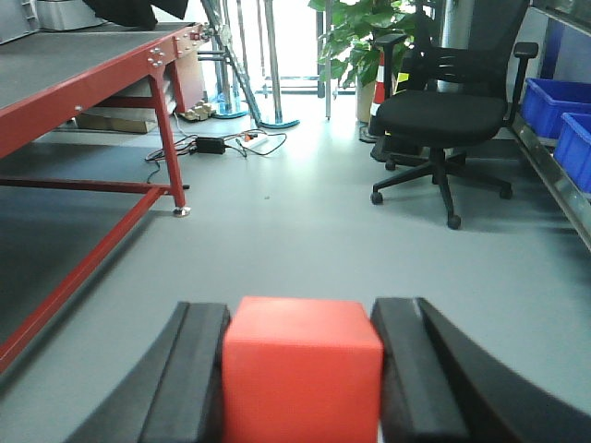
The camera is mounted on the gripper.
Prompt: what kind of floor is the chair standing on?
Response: smooth grey floor

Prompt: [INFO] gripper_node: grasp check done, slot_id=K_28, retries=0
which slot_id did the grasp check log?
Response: The logged slot_id is K_28.

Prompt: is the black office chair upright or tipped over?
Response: The office chair is upright on its wheels.

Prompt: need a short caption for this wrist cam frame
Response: A gripper holds a red block in a workspace with an office chair and a red-framed table.

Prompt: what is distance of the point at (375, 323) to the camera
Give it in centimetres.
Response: 9.5cm

